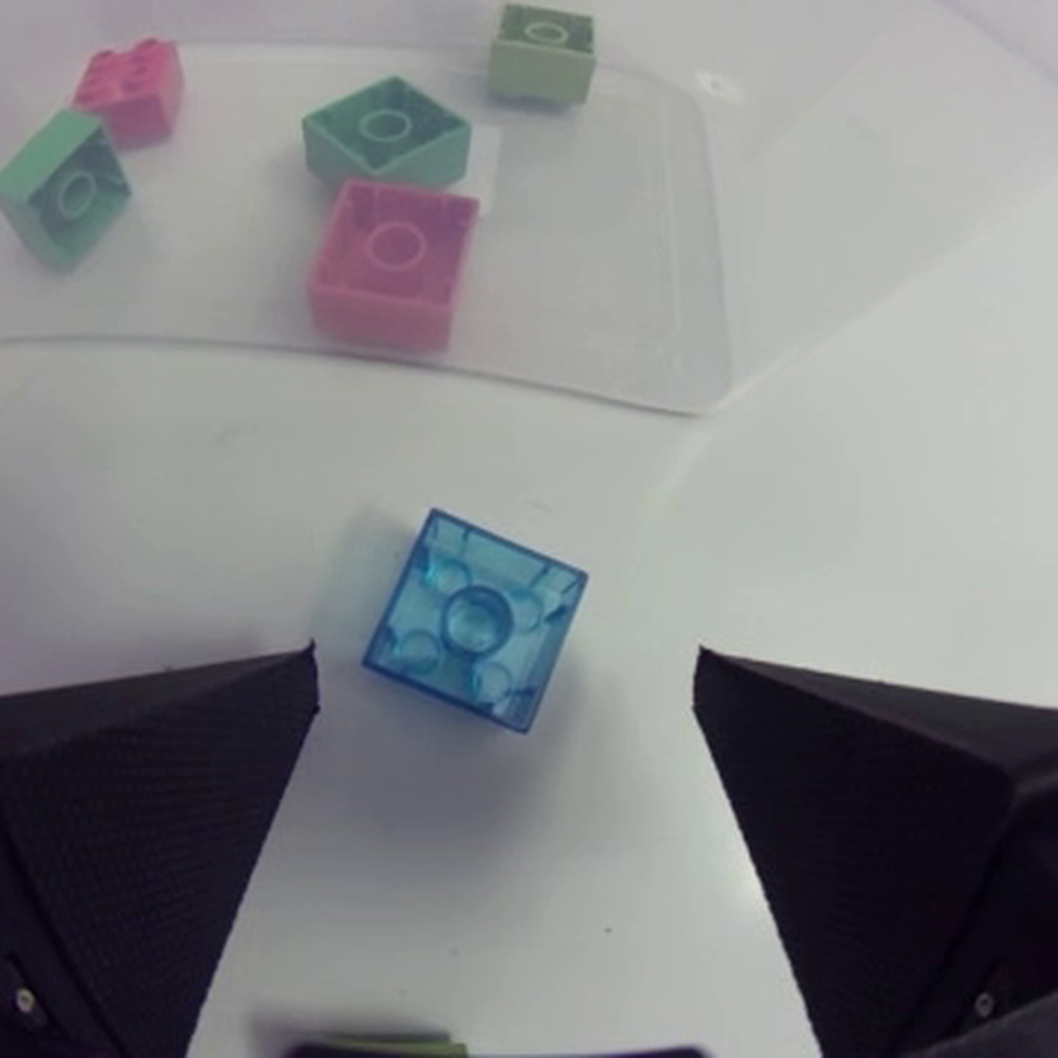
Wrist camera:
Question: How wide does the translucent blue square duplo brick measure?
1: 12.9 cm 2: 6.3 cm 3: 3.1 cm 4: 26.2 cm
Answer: 3

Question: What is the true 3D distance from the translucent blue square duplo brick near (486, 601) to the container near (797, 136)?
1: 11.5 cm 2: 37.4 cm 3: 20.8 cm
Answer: 3

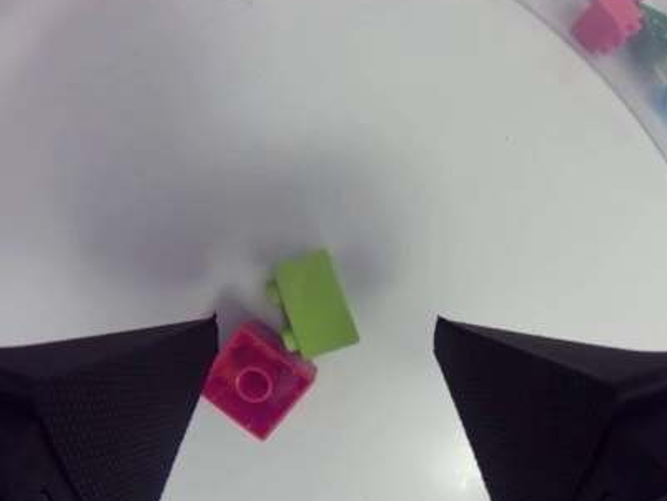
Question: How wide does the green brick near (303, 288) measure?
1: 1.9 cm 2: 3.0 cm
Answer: 1

